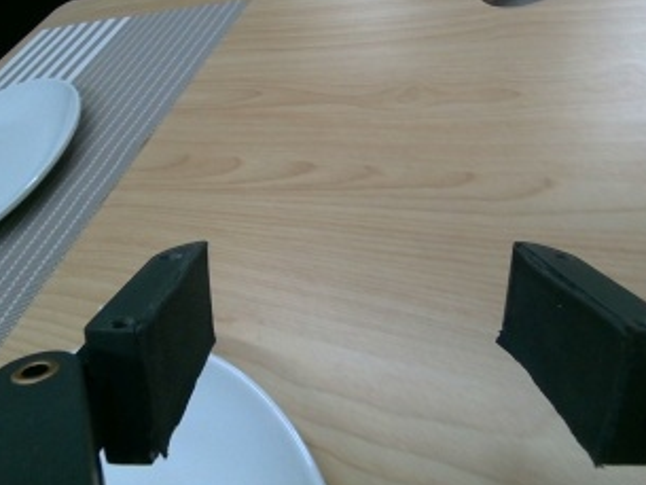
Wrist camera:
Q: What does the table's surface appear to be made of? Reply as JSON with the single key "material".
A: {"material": "wood"}
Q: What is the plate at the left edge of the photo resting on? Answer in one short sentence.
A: It is resting on a grey striped placemat.
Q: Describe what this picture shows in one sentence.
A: A gripper's two dark jaws are open above a light wood-grain table with two white plates, one of them on a grey striped placemat.
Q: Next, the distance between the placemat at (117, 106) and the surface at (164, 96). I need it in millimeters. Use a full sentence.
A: Going straight from the placemat at (117, 106) to the surface at (164, 96) covers 44 mm.
